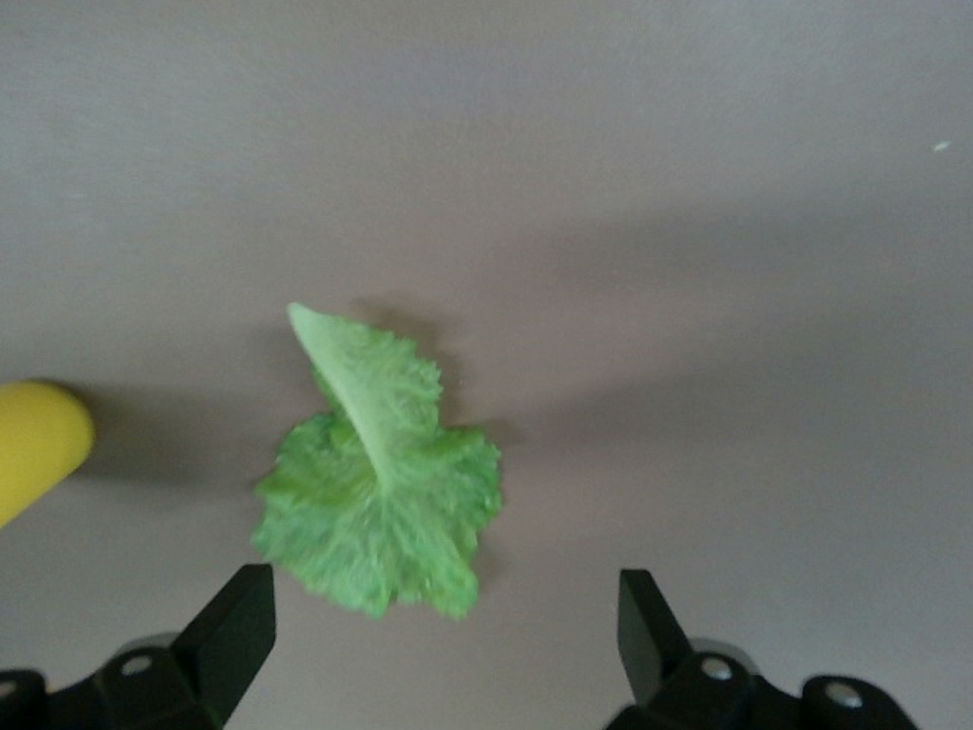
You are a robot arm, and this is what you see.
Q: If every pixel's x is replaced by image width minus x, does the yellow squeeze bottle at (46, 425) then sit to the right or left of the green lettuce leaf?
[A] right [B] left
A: A
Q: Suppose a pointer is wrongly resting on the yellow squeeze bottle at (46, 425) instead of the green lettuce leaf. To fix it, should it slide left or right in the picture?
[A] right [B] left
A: A
